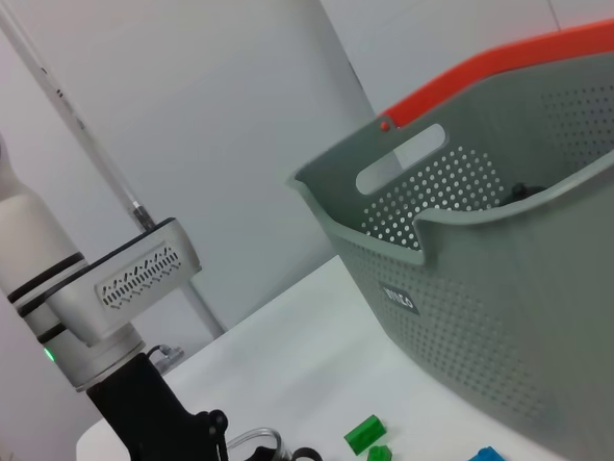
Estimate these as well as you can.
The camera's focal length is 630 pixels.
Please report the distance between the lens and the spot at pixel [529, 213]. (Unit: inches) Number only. 11.4
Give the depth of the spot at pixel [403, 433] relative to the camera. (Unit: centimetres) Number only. 49.6
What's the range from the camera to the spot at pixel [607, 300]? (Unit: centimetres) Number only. 31.3
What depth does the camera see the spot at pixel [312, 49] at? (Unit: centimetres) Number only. 87.2
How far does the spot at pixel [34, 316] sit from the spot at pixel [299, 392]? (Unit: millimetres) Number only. 285
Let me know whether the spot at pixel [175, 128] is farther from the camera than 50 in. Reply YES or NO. NO
